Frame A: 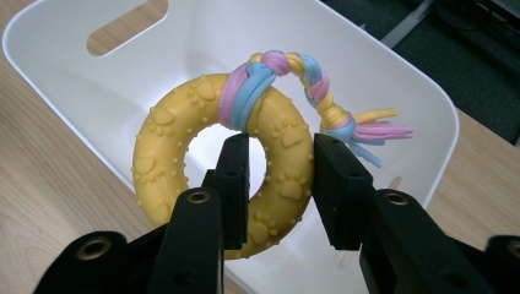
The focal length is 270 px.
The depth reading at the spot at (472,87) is 1.264 m.
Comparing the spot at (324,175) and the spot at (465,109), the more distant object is the spot at (465,109).
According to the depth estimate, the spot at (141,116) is 0.301 m from the camera.
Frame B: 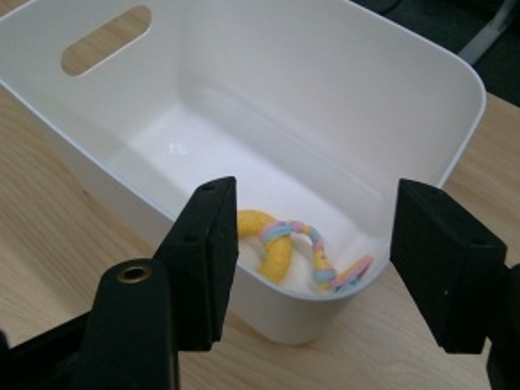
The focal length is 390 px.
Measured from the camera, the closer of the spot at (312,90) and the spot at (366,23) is the spot at (366,23).
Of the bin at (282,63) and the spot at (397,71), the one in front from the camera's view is the spot at (397,71).
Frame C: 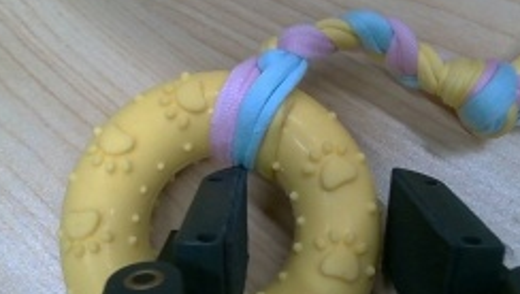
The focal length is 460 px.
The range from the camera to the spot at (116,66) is 0.127 m.
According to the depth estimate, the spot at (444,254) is 0.068 m from the camera.
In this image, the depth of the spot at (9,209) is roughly 0.117 m.
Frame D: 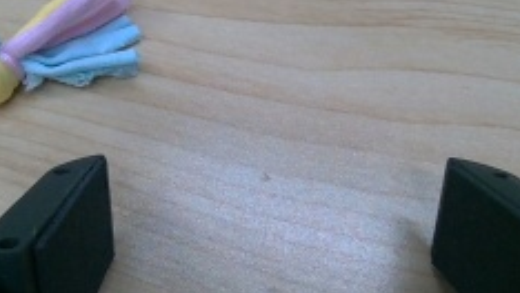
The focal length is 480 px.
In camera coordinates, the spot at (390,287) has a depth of 0.101 m.
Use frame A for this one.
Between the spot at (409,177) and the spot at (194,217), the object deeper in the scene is the spot at (409,177).
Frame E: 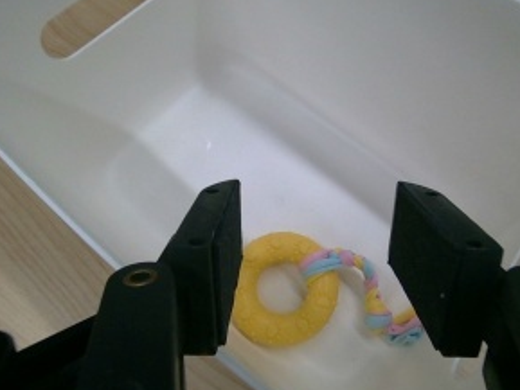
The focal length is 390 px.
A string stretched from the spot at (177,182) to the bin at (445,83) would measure 0.189 m.
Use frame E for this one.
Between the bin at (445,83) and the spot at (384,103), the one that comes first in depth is the bin at (445,83).
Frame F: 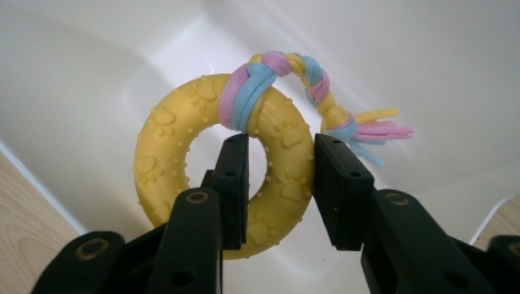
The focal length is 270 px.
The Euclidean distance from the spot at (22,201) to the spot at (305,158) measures 0.232 m.
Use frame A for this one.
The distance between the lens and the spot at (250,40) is 0.279 m.
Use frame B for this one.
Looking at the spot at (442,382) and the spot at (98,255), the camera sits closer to the spot at (442,382).
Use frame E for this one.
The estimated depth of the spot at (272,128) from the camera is 0.303 m.
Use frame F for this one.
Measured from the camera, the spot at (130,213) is 0.209 m away.
